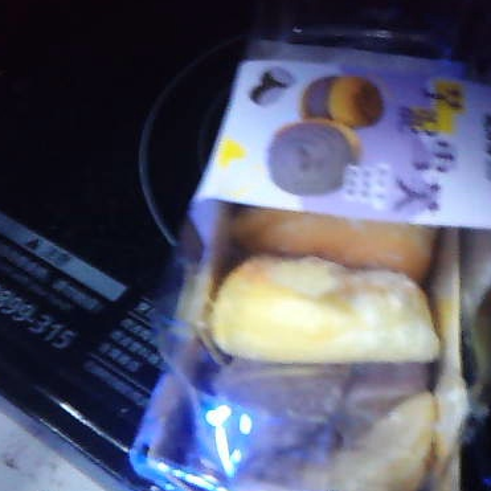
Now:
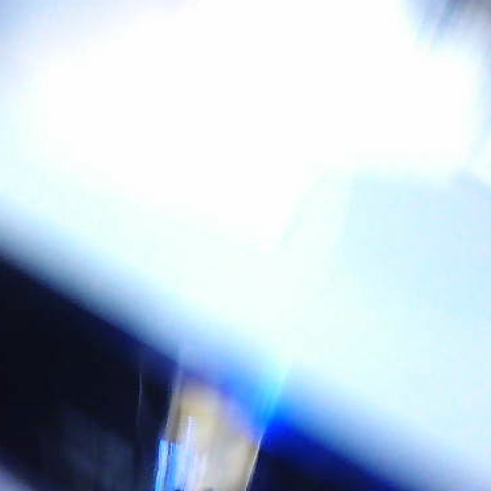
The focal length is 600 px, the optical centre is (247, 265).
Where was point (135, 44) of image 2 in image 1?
out of view
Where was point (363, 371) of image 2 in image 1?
out of view
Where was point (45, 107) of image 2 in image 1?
out of view
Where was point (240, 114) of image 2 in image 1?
out of view
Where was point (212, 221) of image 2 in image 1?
out of view
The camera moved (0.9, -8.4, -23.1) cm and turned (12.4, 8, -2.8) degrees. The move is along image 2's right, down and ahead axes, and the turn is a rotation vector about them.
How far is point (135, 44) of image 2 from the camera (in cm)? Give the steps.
Same point in image 1: out of view, so can't triangulate
Estimated depth ≈ 32.9 cm
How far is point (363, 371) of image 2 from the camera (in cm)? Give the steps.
Same point in image 1: out of view, so can't triangulate
Estimated depth ≈ 20.4 cm
